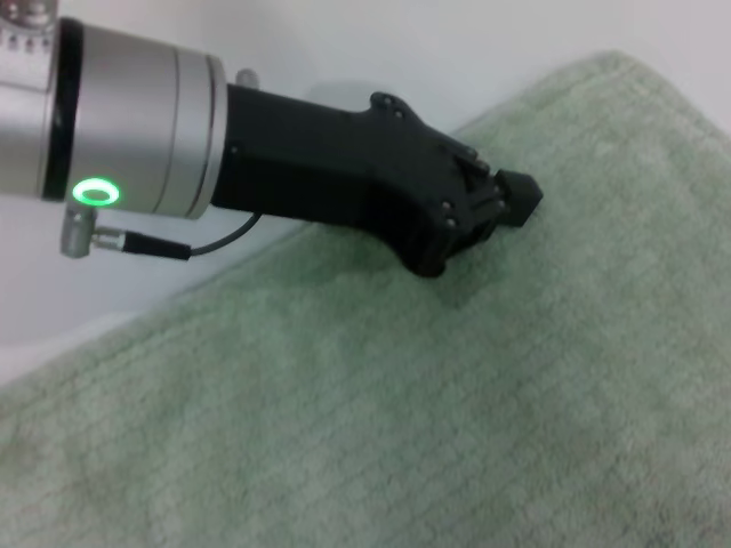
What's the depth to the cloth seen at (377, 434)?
Close to 0.271 m.
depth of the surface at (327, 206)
The depth is 0.250 m.
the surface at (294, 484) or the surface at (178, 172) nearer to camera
Closer: the surface at (178, 172)
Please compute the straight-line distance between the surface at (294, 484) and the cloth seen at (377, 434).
Somewhere around 0.037 m.
